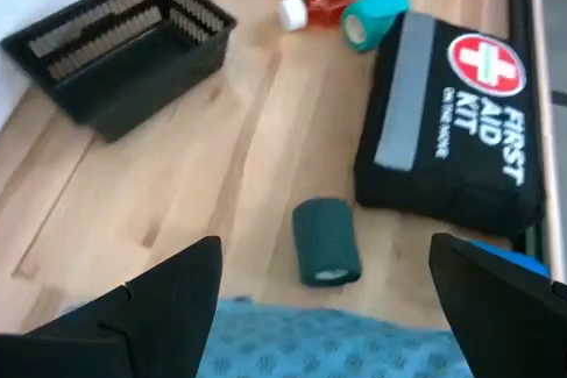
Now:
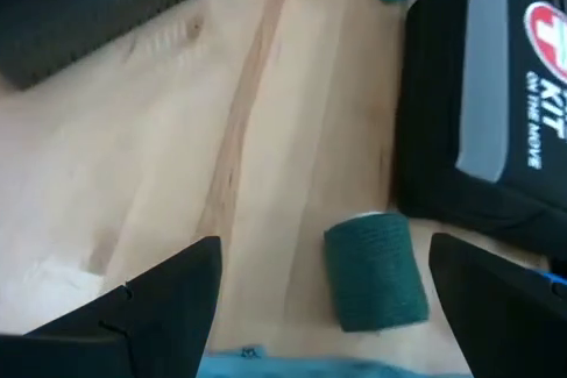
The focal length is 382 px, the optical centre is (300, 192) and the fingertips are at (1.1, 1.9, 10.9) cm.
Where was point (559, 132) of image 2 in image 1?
[471, 129]
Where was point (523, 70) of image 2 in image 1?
[441, 87]
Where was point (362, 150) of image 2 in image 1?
[334, 164]
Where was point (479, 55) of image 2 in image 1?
[403, 81]
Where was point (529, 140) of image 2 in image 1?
[438, 137]
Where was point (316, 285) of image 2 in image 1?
[292, 258]
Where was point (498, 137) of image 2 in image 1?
[411, 138]
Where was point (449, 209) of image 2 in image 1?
[384, 196]
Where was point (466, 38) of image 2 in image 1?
[395, 70]
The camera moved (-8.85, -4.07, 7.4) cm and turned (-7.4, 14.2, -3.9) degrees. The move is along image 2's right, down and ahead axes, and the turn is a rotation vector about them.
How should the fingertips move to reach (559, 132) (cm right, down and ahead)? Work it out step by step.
Same point in image 1: (471, 129)
Lens distortion: small
Corrected for the turn = (471, 129) rotated by (7.4, -14.2, 3.9) degrees = (375, 92)
Disparity in x = 375 - 559 = -184 px
Pixels from centre = 375 - 300 = 75 px
Depth = (focal length * move right - pixels from centre * move ahead) / disparity = (382 * (-8.85) - 75 * 7.4) / (-184) = (-3380.7 - 555) / (-184) = -3935.7 / (-184) = 21.4 cm
Right of the camera ≈ 14.7 cm
Down from the camera ≈ -3.4 cm
From the fingertips = (right, down, depth) - fingertips = (14.7, -3.4, 21.4) - (1.1, 1.9, 10.9) = (13.6, -5.3, 10.5) cm
Would the fingertips close on that exact spot? no
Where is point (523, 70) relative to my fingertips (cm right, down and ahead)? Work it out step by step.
Same point in image 1: (441, 87)
Lens distortion: small
Corrected for the turn = (441, 87) rotated by (7.4, -14.2, 3.9) degrees = (352, 46)
Disparity in x = 352 - 523 = -171 px
Pixels from centre = 352 - 300 = 52 px
Depth = (focal length * move right - pixels from centre * move ahead) / disparity = (382 * (-8.85) - 52 * 7.4) / (-171) = (-3380.7 - 384.8) / (-171) = -3765.5 / (-171) = 22.0 cm
Right of the camera ≈ 13.0 cm
Down from the camera ≈ -7.1 cm
From the fingertips = (right, down, depth) - fingertips = (13.0, -7.1, 22.0) - (1.1, 1.9, 10.9) = (11.9, -9.0, 11.1) cm
Would the fingertips close on that exact spot? no
